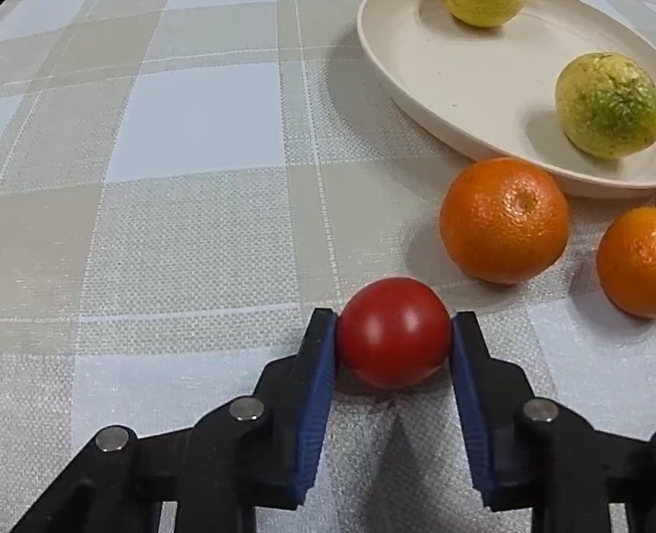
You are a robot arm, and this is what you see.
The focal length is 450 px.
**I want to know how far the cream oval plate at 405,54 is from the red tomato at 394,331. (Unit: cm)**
Roughly 19.1cm in a straight line.

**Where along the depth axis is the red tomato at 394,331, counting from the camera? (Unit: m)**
It's roughly 0.102m from the lens.

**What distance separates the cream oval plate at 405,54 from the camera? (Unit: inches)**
It's roughly 9.2in from the lens.

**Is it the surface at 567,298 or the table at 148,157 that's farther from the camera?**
The table at 148,157.

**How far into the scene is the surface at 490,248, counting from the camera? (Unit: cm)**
Roughly 14.0cm.

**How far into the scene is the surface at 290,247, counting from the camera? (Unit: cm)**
Depth: 17.1cm.

